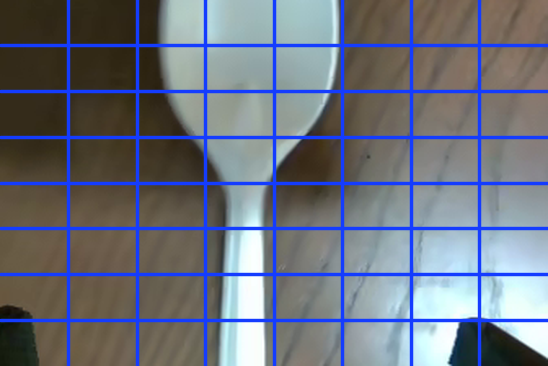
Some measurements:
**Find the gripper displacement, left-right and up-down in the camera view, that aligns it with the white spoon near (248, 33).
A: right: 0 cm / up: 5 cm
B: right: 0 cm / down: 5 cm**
A

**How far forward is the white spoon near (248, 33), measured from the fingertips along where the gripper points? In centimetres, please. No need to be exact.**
5 cm

